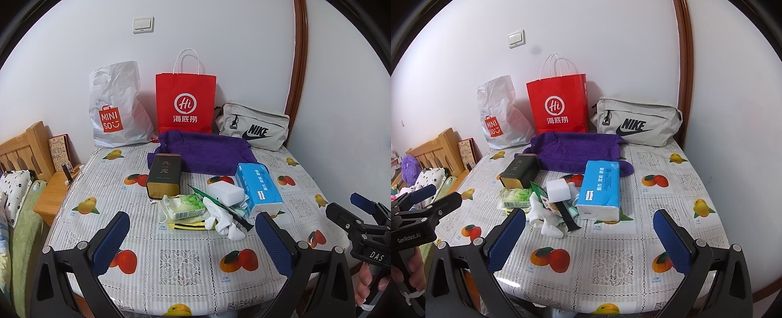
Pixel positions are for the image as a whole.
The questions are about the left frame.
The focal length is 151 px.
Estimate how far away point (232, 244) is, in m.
0.287
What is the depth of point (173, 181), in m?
0.344
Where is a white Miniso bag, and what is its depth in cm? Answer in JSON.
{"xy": [115, 108], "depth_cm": 42.6}
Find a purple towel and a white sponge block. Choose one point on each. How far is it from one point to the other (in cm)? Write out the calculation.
Purple towel: pixel (207, 151), depth ~ 56.2 cm
White sponge block: pixel (225, 192), depth ~ 31.9 cm
Offset across the image ~ 11.8 cm
Depth offset = 56.2 - 31.9 = 24.3 cm
Total distance = sqrt(offset across the image**2 + depth offset**2) = sqrt(11.8**2 + 24.3**2) = 27.0 cm
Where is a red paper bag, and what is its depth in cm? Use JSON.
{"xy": [186, 102], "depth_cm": 53.6}
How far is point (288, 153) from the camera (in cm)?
63.5
